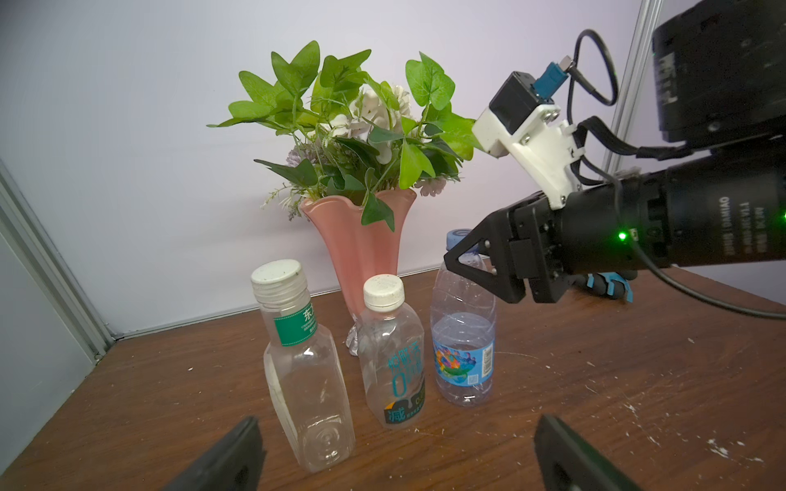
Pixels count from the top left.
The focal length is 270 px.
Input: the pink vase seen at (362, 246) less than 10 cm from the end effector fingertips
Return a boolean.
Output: False
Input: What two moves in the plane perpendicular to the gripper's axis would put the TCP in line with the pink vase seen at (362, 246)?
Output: 3.8 cm left and 4.4 cm down
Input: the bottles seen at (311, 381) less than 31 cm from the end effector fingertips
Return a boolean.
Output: True
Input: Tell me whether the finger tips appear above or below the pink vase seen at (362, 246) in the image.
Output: Below
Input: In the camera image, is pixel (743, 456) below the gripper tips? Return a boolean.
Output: True
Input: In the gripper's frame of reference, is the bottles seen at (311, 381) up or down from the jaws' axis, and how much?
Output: 10.5 cm down
